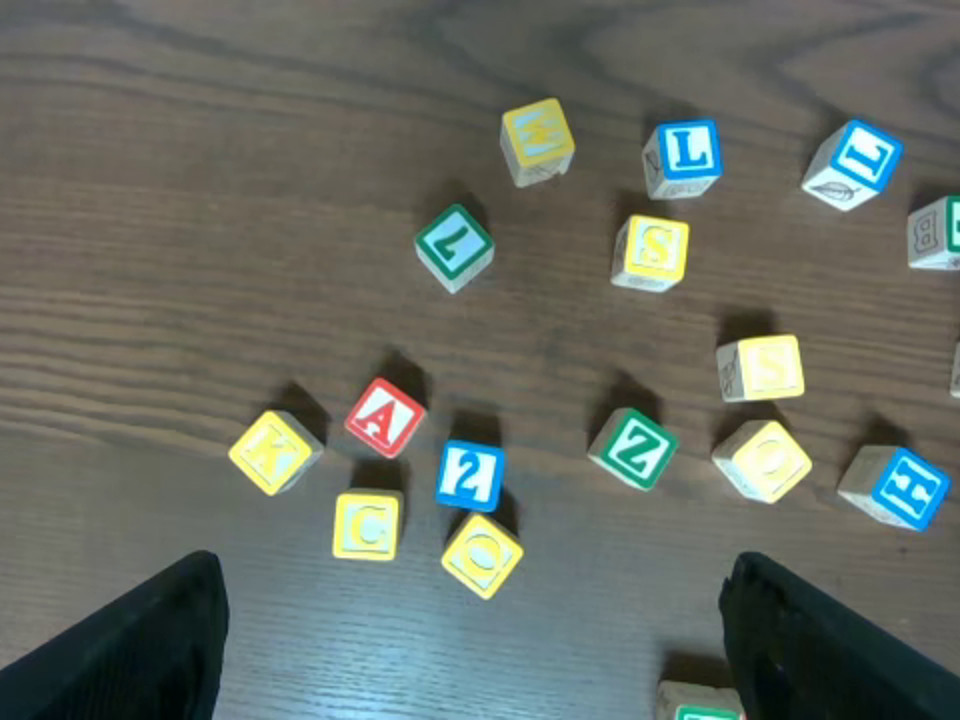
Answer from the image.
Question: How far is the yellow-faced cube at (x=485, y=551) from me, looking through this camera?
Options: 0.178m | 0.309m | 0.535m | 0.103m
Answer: 0.309m

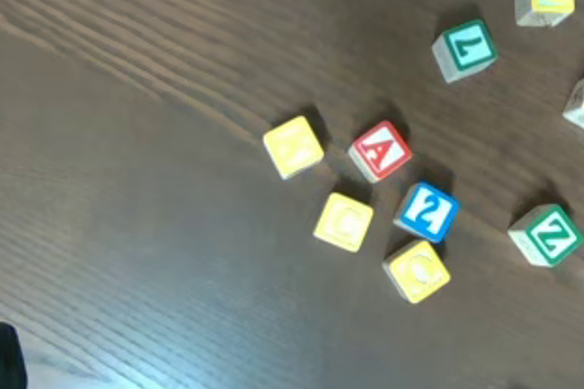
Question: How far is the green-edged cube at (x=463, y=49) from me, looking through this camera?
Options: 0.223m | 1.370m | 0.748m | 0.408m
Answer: 0.408m

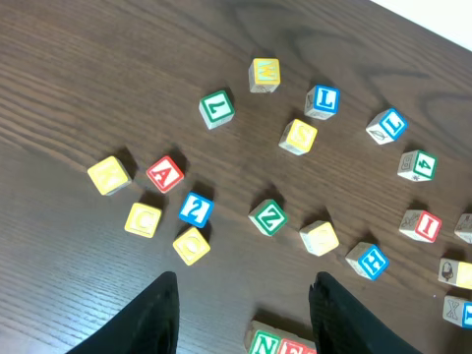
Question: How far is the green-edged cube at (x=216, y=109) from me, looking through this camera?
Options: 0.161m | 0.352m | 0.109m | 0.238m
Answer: 0.352m

